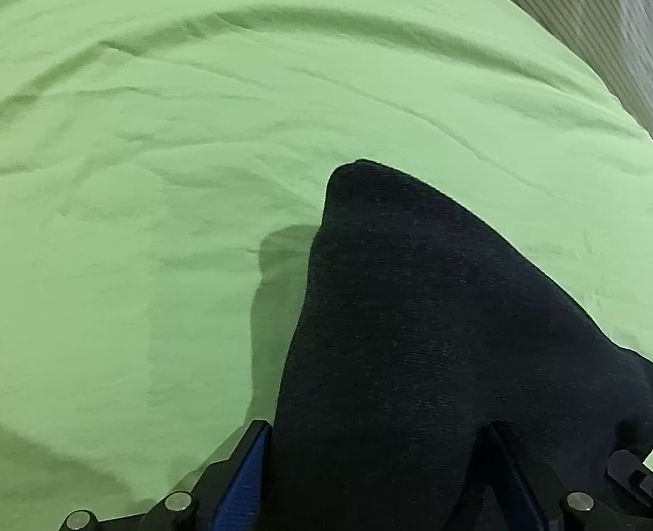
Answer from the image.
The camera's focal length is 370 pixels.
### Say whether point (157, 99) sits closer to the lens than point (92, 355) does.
no

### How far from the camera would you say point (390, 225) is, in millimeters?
approximately 123 mm

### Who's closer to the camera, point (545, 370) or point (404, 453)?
point (404, 453)

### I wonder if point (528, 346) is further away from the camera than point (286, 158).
no

